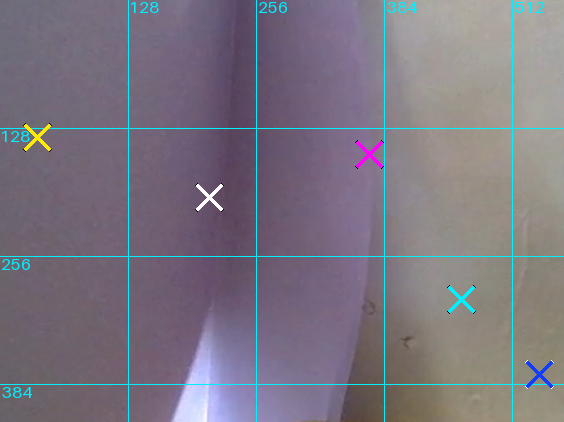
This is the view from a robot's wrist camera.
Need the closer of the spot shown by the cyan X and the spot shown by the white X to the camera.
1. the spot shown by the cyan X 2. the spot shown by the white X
1
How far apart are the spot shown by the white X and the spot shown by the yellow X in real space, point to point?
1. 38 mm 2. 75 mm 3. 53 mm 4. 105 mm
1
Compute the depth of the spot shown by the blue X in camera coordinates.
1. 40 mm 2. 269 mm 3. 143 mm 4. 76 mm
4
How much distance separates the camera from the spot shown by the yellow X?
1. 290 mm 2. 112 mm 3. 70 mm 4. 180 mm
3
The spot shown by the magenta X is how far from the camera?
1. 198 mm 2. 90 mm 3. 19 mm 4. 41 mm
2
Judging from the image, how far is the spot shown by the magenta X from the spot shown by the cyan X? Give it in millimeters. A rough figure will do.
23 mm
